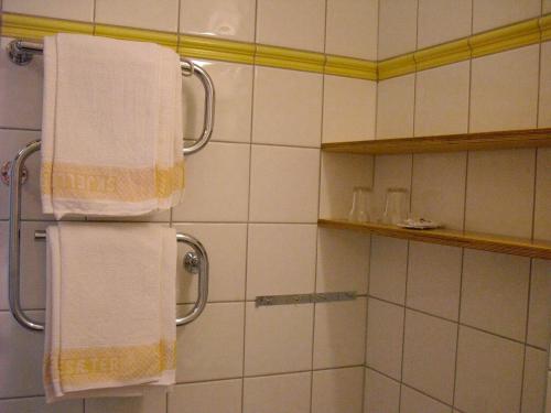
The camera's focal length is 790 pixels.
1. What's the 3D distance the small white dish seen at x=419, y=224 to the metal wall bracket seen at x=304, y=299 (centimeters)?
44
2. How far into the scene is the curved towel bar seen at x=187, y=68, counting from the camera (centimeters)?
197
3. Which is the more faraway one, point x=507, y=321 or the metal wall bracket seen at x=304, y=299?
metal wall bracket seen at x=304, y=299
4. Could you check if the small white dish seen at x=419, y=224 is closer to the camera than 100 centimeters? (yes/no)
no
